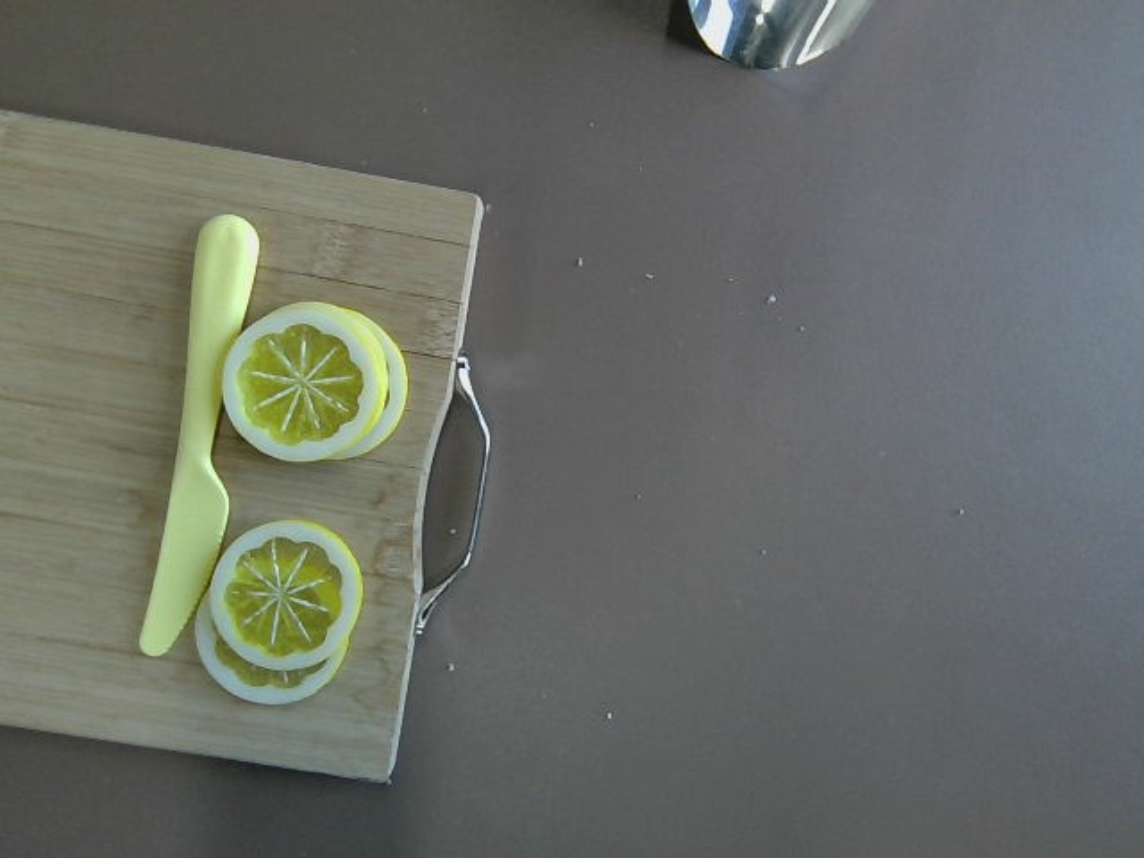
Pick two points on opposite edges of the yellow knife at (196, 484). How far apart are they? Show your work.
Physical size: about 16.6 cm
Opposite edges: (174, 640), (235, 217)
Size in the image = sqrt((235 - 174)^2 + (640 - 217)^2) = 427 px
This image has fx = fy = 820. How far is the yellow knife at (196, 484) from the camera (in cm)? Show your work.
Distance = focal length * physical size / size in the image = 820 * 16.6 / 427 = 31.9 cm
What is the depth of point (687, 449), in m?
0.345
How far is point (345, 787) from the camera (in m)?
0.347
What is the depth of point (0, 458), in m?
0.318
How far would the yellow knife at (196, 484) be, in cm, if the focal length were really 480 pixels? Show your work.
Distance = focal length * physical size / size in the image = 480 * 16.6 / 427 = 18.7 cm
